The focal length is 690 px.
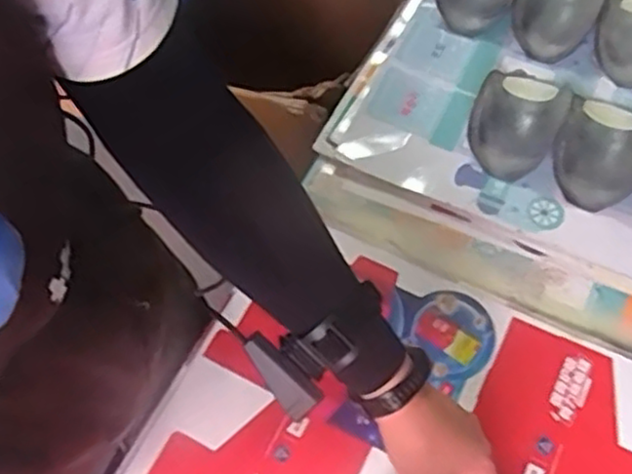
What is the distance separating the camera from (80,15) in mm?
349

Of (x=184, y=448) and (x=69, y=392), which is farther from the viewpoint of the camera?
(x=184, y=448)

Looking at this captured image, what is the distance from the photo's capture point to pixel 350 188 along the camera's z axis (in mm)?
799

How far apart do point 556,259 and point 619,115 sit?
19.5 centimetres

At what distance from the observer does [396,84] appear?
0.85m

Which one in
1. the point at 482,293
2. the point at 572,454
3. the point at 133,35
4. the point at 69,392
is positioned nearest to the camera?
the point at 133,35

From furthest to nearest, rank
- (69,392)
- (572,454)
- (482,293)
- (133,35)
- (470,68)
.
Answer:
(470,68)
(482,293)
(572,454)
(69,392)
(133,35)

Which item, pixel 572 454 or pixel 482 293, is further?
pixel 482 293

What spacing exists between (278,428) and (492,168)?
0.37m

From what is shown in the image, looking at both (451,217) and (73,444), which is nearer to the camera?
(73,444)

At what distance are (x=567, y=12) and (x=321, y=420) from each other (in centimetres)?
58.9

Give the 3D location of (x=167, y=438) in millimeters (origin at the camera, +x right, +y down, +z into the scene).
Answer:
(-142, 195, 701)

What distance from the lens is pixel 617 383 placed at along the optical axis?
2.174ft

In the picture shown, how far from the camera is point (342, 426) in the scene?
2.227 feet

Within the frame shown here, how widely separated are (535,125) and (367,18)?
0.64 m

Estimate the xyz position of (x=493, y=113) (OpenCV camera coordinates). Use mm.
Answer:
(212, -146, 802)

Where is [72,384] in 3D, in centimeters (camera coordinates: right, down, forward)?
(-16.1, 9.8, 48.5)

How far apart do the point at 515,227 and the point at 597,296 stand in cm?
11.2

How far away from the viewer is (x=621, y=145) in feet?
2.49

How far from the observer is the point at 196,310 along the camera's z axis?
0.74 meters

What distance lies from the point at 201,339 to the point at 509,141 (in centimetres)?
40.9

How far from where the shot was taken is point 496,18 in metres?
0.86

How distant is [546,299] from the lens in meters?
0.72
